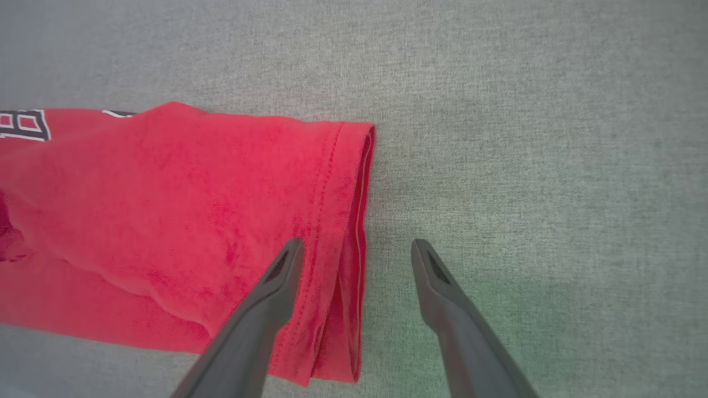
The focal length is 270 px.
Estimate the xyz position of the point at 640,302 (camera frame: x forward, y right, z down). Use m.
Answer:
(0.107, 0.119, 0.035)

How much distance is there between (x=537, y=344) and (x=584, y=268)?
0.125ft

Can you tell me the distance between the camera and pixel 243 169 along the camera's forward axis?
0.133 m

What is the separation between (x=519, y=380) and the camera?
56 millimetres

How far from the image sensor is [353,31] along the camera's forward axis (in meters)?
0.146

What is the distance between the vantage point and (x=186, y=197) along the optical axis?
141mm

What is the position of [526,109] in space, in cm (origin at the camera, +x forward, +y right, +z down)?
(12.4, 8.0, -5.1)

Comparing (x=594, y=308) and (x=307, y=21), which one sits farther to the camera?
(x=307, y=21)

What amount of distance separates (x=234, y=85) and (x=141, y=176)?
7.3 cm

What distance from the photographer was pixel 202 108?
16.0 centimetres

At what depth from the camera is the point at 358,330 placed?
0.126 m

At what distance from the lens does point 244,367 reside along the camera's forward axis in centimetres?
6.1

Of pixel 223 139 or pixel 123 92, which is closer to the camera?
pixel 223 139

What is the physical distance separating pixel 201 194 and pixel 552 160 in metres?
0.169

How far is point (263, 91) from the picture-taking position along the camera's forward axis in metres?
0.153

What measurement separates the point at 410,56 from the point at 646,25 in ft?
0.371

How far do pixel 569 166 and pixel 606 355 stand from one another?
0.268 feet

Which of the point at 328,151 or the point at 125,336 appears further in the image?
the point at 125,336

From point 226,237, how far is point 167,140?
6.3 cm

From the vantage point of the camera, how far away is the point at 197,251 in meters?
0.139

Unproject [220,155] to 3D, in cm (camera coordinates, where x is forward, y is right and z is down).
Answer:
(13.6, -6.7, -3.2)
